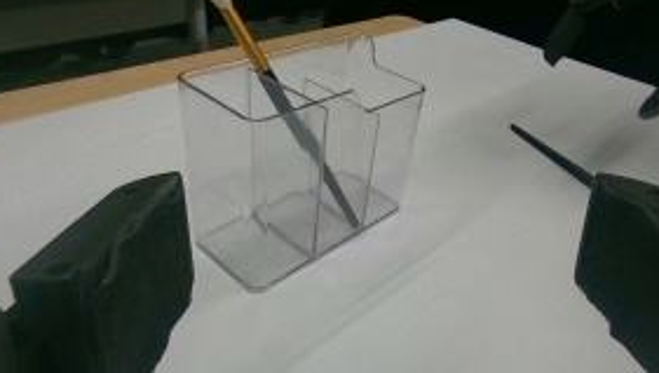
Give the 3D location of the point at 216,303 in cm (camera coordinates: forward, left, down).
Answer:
(26.2, 5.8, 6.1)

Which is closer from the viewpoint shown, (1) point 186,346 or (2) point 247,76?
(1) point 186,346

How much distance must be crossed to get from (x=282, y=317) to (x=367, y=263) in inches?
2.52

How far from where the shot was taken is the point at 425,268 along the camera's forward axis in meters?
0.296

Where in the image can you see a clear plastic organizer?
(216, 153)

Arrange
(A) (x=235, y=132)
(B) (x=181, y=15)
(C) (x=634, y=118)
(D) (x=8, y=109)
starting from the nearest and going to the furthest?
1. (A) (x=235, y=132)
2. (D) (x=8, y=109)
3. (C) (x=634, y=118)
4. (B) (x=181, y=15)

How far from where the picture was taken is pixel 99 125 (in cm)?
40.9

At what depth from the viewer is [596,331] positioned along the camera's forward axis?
0.861ft

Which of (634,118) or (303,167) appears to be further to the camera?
(634,118)

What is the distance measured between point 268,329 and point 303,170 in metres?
0.081

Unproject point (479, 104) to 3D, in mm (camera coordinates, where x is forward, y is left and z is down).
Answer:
(504, -149, -81)

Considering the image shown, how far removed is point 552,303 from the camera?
278 mm

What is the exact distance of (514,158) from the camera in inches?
16.50

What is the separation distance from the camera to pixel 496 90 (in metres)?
0.539

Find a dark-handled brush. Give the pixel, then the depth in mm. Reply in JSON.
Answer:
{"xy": [254, 48], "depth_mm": 268}

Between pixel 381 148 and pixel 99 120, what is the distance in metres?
0.245

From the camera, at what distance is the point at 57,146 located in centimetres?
37.8

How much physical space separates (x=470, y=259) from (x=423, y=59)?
34.9 centimetres

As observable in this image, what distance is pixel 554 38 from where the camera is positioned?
0.396m
